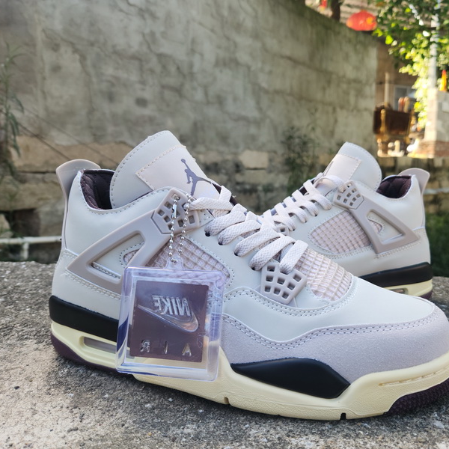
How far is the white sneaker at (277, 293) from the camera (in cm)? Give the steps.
Edges: (62, 228), (448, 346)
Actual span across the line of sight ≈ 29.0 cm
Span in the image = √((448 − 62)² + (346 − 228)²) = 404 px
Focal length ≈ 400 px
Depth = focal length × actual span / span in the image = 400 × 29.0 / 404 = 28.7 cm
